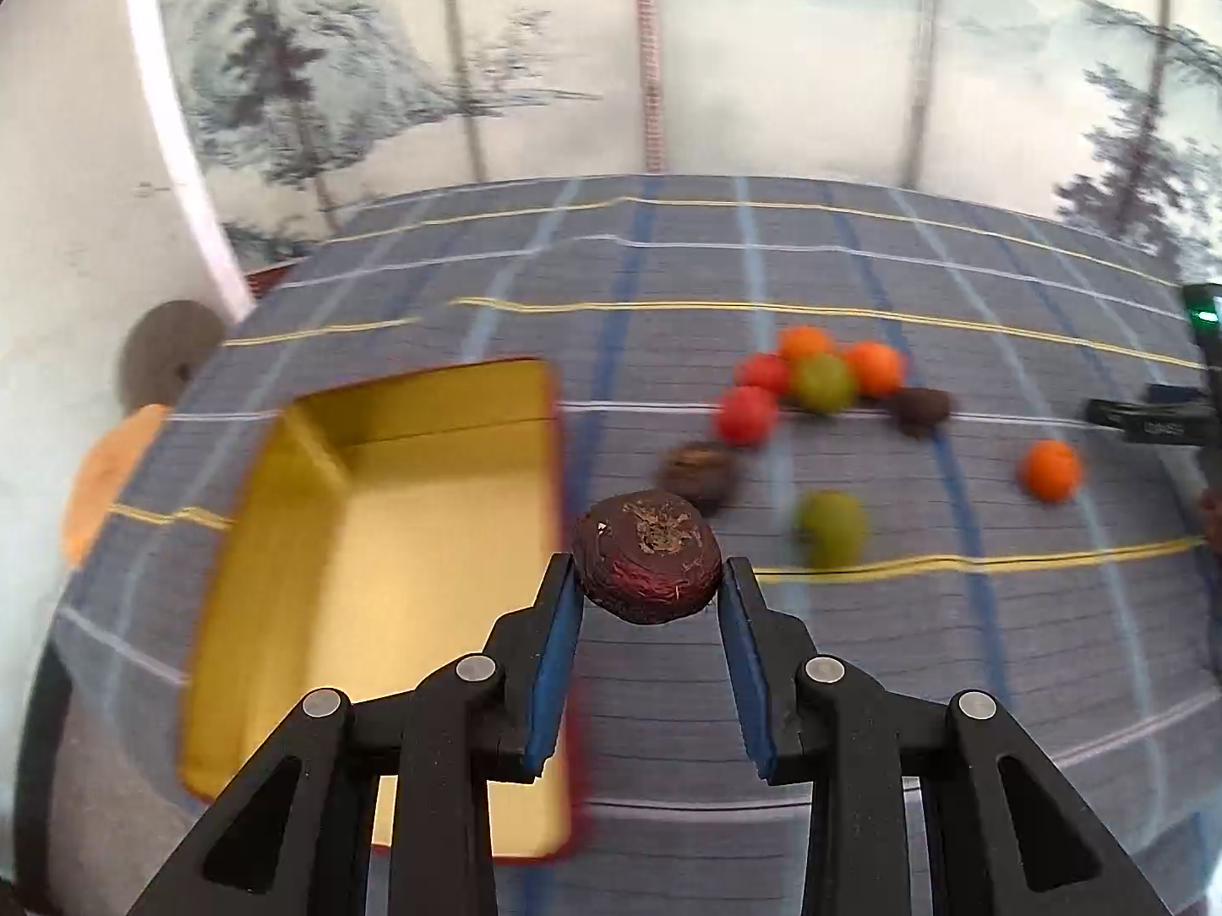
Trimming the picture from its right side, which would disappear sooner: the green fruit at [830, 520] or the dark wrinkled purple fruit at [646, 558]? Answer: The green fruit.
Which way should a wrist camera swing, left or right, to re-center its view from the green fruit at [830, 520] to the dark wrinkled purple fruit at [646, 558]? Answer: Left.
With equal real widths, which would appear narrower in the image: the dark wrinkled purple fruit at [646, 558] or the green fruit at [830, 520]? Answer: The green fruit.
